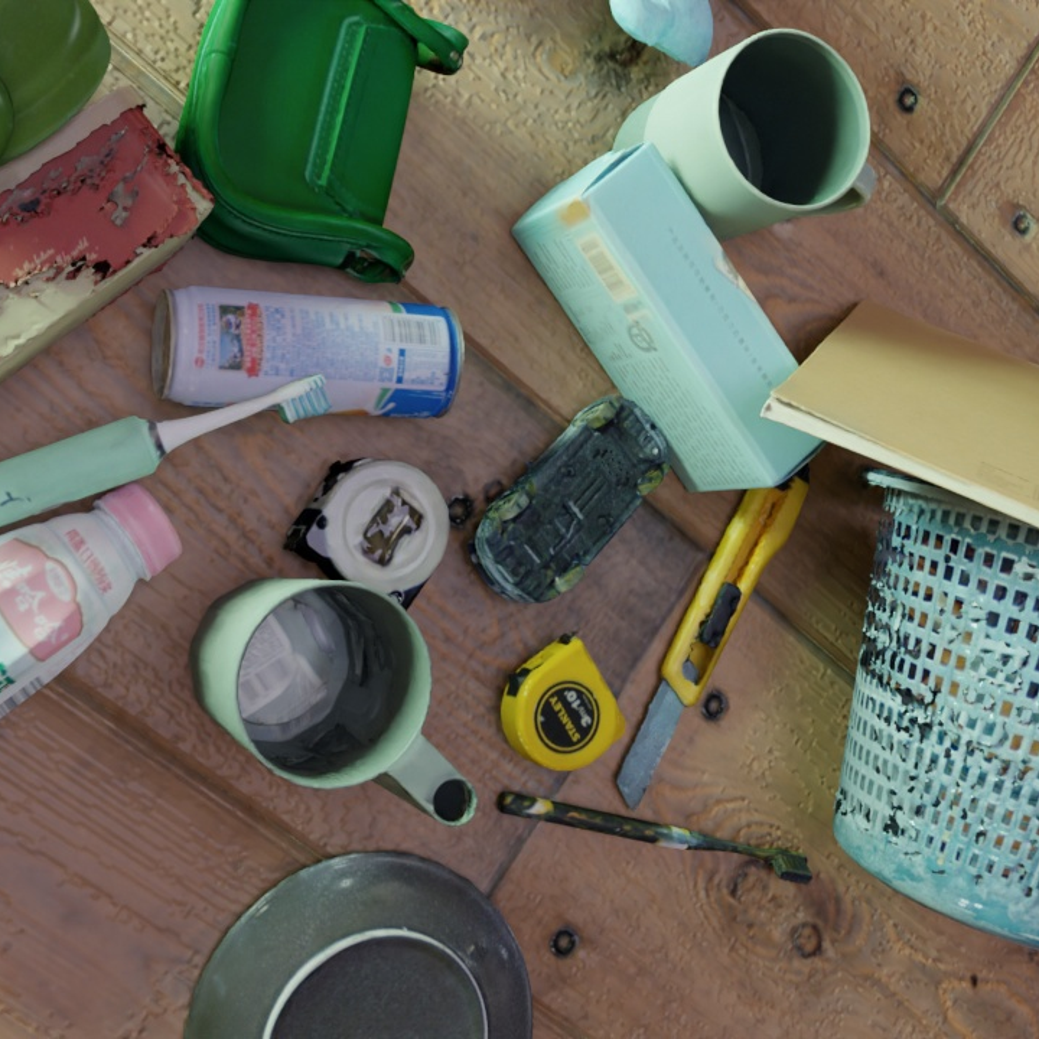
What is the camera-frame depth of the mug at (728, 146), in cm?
64.6
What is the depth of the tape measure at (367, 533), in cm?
62.1
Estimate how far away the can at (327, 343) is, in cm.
60.0
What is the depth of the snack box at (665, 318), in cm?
65.0
